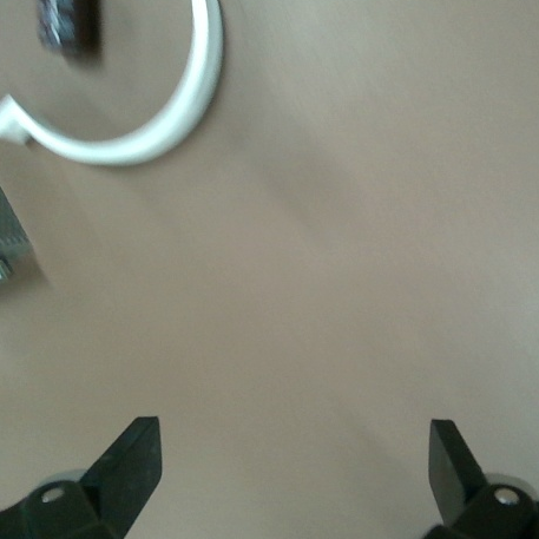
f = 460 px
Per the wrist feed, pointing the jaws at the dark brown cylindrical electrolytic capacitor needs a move up.
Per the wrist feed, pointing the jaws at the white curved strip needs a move up.
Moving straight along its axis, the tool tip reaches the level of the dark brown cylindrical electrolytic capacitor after 14.1 cm.
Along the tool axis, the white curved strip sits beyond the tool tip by 16.6 cm.
